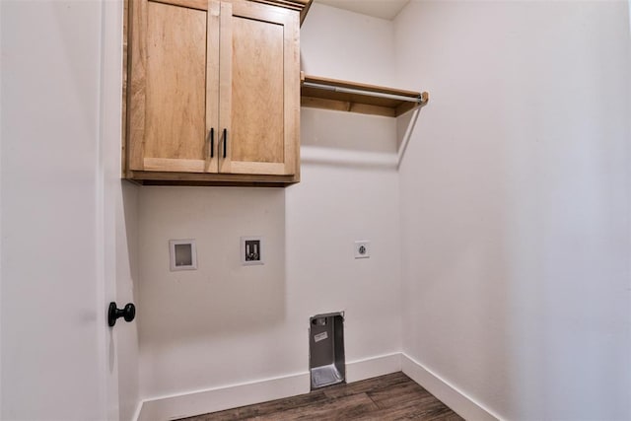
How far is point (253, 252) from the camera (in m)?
1.76
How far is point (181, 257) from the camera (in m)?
1.65
